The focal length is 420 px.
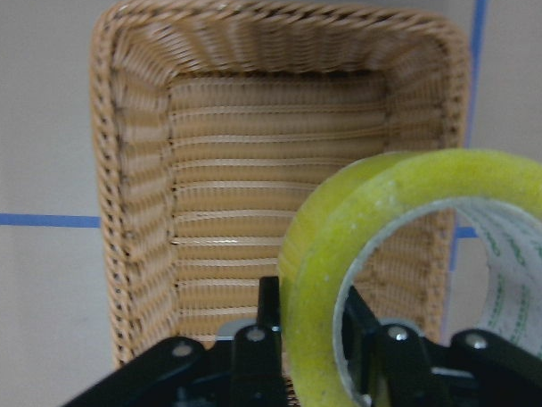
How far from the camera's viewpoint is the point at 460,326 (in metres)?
0.395

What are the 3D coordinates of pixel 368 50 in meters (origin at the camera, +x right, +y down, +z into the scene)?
(0.070, -0.110, 0.297)

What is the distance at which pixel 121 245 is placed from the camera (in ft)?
0.970

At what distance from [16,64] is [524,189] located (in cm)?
34.6

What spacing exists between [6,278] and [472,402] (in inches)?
14.96

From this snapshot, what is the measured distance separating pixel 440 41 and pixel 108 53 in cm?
21.4

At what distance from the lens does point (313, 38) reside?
0.281 metres

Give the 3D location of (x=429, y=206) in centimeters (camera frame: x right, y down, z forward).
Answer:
(4.8, 0.1, 12.5)

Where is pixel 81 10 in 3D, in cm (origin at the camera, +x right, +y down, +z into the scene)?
(-14.0, -14.3, 31.0)

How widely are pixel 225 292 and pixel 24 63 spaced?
239 millimetres

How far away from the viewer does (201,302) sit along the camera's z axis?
1.196ft

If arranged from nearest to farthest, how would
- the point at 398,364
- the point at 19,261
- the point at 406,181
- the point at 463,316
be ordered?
the point at 398,364 < the point at 406,181 < the point at 19,261 < the point at 463,316

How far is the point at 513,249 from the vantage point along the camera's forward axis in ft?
0.511

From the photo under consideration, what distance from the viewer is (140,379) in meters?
0.094

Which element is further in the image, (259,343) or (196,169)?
(196,169)

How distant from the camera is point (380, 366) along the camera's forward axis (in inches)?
3.50

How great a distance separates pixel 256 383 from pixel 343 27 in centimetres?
24.2

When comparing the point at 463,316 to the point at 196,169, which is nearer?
the point at 196,169

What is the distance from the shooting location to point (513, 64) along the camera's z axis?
334 mm

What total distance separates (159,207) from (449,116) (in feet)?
0.736

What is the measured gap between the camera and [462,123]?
11.07 inches

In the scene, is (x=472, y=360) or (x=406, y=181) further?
(x=406, y=181)

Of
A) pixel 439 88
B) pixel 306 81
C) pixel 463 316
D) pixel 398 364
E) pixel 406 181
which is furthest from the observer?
pixel 463 316
